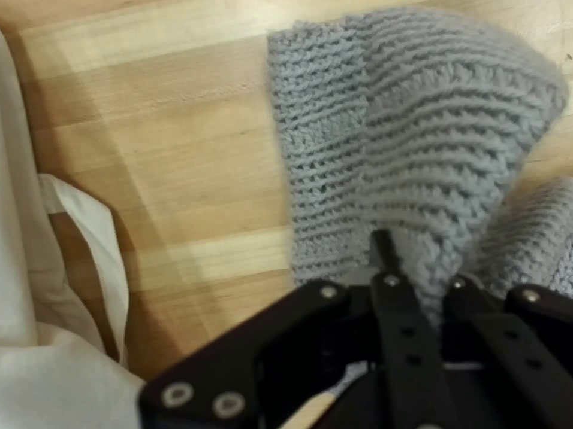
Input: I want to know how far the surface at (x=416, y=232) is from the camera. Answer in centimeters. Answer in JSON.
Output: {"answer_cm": 14.1}
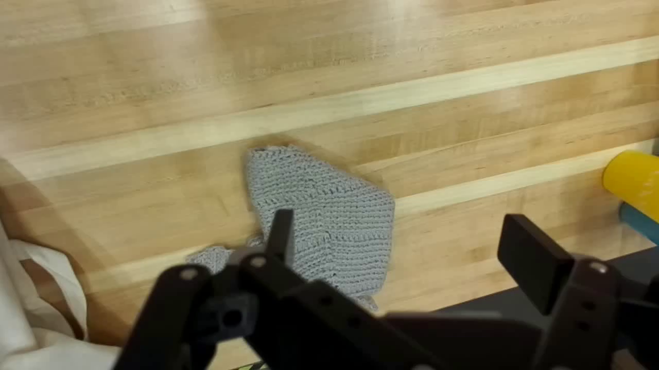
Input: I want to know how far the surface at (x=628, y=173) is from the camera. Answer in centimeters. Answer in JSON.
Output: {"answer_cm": 46.5}
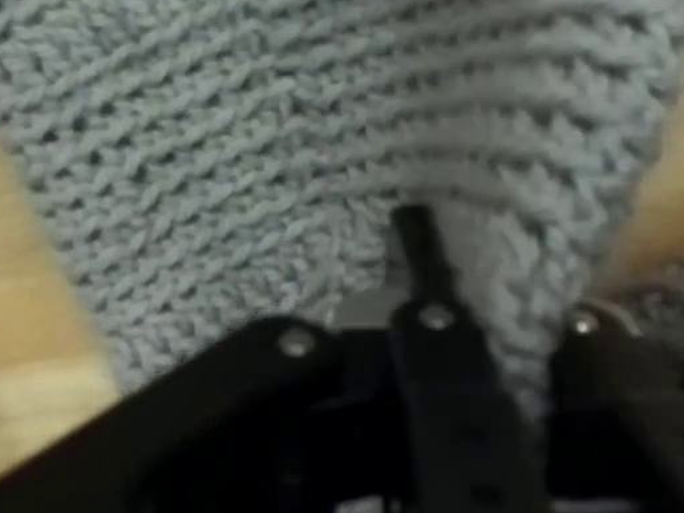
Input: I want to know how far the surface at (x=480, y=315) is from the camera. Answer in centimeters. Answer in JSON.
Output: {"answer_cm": 13.4}
